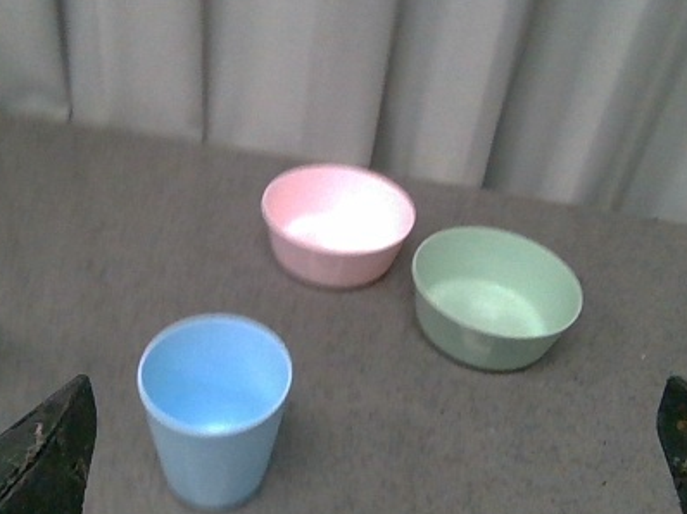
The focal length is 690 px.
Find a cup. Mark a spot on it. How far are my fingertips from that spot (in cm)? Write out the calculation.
Where the fingertips would meet: at (360, 395), depth ~ 10.0 cm
Cup: at (214, 375), depth ~ 39.2 cm
Ahead = object depth - fingertip depth = 39.2 - 10.0 = 29.2 cm
Right of the fingertips ~ -6.0 cm
Down from the fingertips ~ 5.4 cm
Total distance = sqrt(ahead**2 + right**2 + down**2) = sqrt(29.2**2 + (-6.0)**2 + 5.4**2) = 30.3 cm
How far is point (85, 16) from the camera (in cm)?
64.7
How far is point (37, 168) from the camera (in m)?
0.630
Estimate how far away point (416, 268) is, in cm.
50.1
